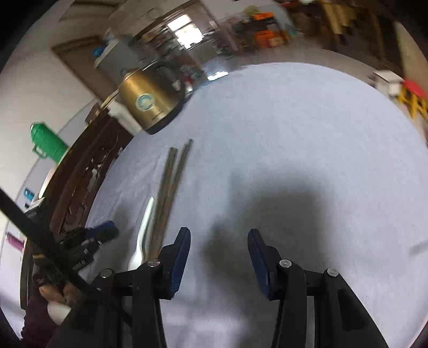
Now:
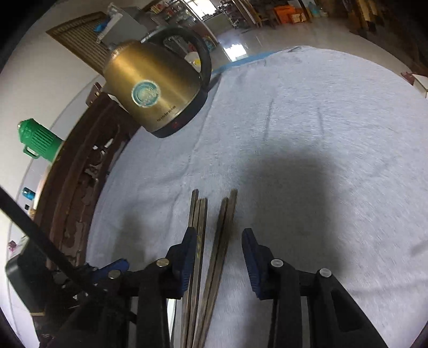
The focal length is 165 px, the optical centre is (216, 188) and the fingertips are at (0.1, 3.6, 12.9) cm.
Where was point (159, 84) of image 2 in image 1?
[153, 96]
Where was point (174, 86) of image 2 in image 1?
[162, 99]
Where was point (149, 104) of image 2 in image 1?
[146, 109]
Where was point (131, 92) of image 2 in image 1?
[135, 101]
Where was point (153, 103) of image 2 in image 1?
[149, 108]
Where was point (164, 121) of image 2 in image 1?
[155, 121]
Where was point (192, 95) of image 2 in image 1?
[173, 105]
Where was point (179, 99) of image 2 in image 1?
[165, 107]
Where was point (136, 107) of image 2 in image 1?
[138, 111]
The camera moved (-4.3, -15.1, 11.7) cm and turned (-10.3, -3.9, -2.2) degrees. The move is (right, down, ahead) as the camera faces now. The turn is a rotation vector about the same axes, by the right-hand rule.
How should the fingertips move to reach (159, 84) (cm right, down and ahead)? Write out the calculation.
In image 1: (153, 96)
Lens distortion: too large to triangulate
Depth by eye ≈ 22.5 cm
Right of the camera ≈ -9.6 cm
Down from the camera ≈ -17.6 cm
From the fingertips = (right, down, depth) - fingertips = (-9.6, -17.6, 22.5) - (0.1, 3.6, 12.9) = (-9.7, -21.2, 9.6) cm
Would closing now pinch that exact spot? no
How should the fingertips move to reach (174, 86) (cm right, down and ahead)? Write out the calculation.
In image 1: (162, 99)
Lens distortion: too large to triangulate
Depth by eye ≈ 24.0 cm
Right of the camera ≈ -7.3 cm
Down from the camera ≈ -17.7 cm
From the fingertips = (right, down, depth) - fingertips = (-7.3, -17.7, 24.0) - (0.1, 3.6, 12.9) = (-7.4, -21.3, 11.1) cm
Would closing now pinch that exact spot? no
